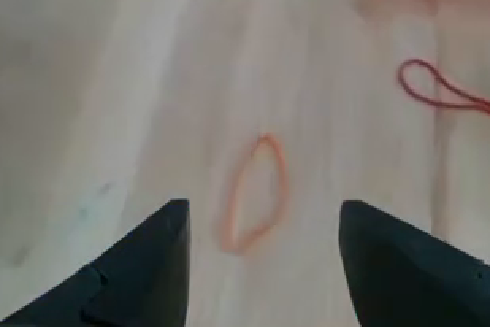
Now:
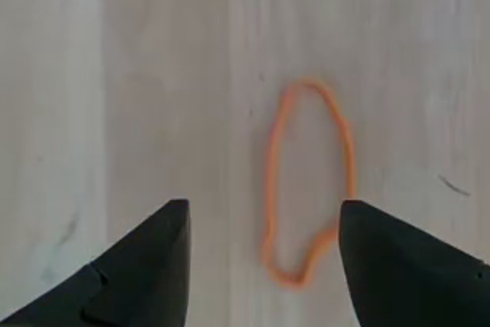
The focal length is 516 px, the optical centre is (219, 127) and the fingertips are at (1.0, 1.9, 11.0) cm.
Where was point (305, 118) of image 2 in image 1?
[260, 157]
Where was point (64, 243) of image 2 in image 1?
[102, 194]
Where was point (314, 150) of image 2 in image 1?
[264, 176]
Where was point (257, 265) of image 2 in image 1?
[216, 242]
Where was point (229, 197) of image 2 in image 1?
[208, 195]
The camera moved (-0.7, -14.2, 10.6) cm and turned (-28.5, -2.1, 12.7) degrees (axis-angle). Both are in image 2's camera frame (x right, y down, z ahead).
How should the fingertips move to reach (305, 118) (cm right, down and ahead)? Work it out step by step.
In image 1: (260, 157)
Lens distortion: small
Without the rotation = (260, 157) rotated by (28.5, 2.1, -12.7) degrees = (260, -128)
Shift in y = -128 - 118 = -246 px
Pixels from centre = -128 - 127 = -255 px
Depth = (focal length * move down - pixels from centre * move ahead) / shift = (516 * (-14.2) - (-255) * 10.6) / (-246) = (-7327.2 - (-2703)) / (-246) = -4624.2 / (-246) = 18.8 cm
Right of the camera = (x - centre x) * depth / focal length = (305 - 219) * 18.8 / 516 = 3.1 cm
Down from the camera = (y - centre y) * depth / focal length = (118 - 127) * 18.8 / 516 = -0.3 cm
Offset = (right, down, depth) - fingertips = (3.1, -0.3, 18.8) - (1.0, 1.9, 11.0) = (2.1, -2.2, 7.8) cm
Is that point where the fingertips would close? no
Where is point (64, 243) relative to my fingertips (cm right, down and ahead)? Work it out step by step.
In image 1: (102, 194)
Lens distortion: small
Without the rotation = (102, 194) rotated by (28.5, 2.1, -12.7) degrees = (105, -45)
Shift in y = -45 - 243 = -288 px
Pixels from centre = -45 - 127 = -172 px
Depth = (focal length * move down - pixels from centre * move ahead) / shift = (516 * (-14.2) - (-172) * 10.6) / (-288) = (-7327.2 - (-1823.2)) / (-288) = -5504 / (-288) = 19.1 cm
Right of the camera = (x - centre x) * depth / focal length = (64 - 219) * 19.1 / 516 = -5.7 cm
Down from the camera = (y - centre y) * depth / focal length = (243 - 127) * 19.1 / 516 = 4.3 cm
Offset = (right, down, depth) - fingertips = (-5.7, 4.3, 19.1) - (1.0, 1.9, 11.0) = (-6.7, 2.4, 8.1) cm
Is that point where the fingertips would close? no
